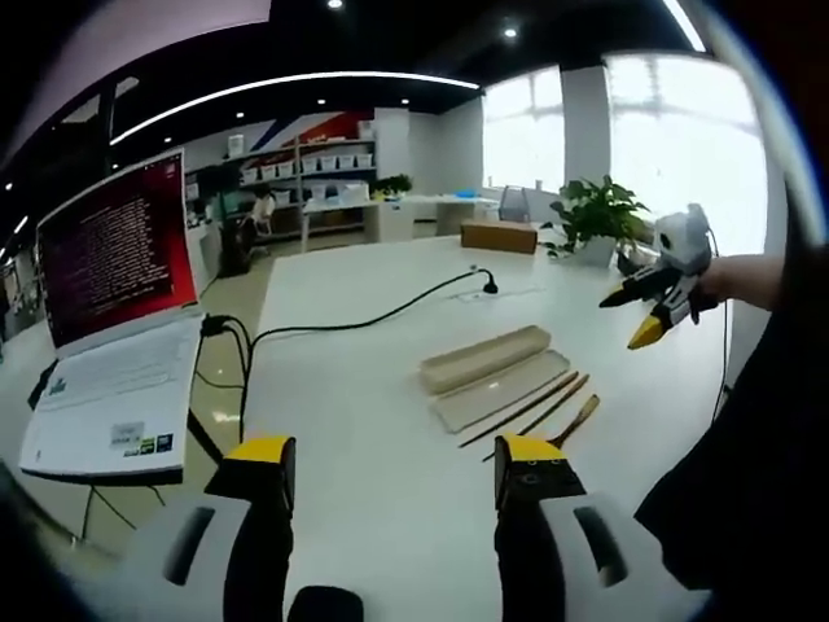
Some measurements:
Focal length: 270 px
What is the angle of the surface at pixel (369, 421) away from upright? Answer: 90 degrees
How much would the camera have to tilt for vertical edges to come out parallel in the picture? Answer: 28 degrees
